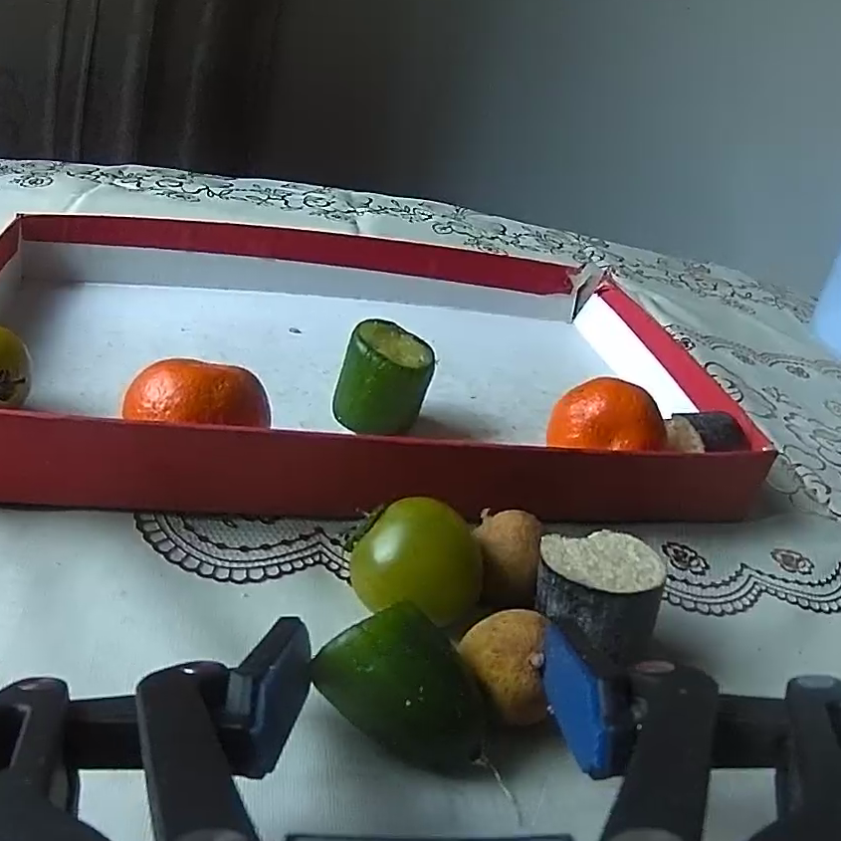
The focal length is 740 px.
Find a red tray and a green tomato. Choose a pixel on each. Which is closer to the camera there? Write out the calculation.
Red tray: at (105, 295), depth ~ 32.3 cm
Green tomato: at (420, 555), depth ~ 18.4 cm
Depths: 18.4 < 32.3
Answer: green tomato
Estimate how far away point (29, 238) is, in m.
0.31
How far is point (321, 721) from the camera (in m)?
0.16
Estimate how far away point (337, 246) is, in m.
0.37
